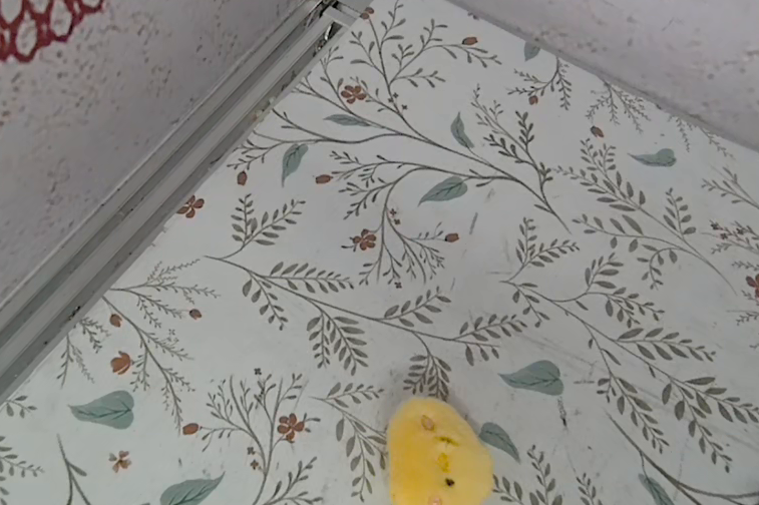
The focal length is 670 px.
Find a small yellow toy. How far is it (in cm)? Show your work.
Pixel: (435, 455)
Endpoints: (389, 473), (493, 469)
Size in the image = √((493 - 389)² + (473 - 469)²) = 104 px
Actual size ≈ 4.7 cm
Depth = focal length × actual size / size in the image = 670 × 4.7 / 104 = 30.3 cm
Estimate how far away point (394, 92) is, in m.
0.449
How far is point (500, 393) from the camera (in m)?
0.349
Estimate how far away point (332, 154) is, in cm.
42.4
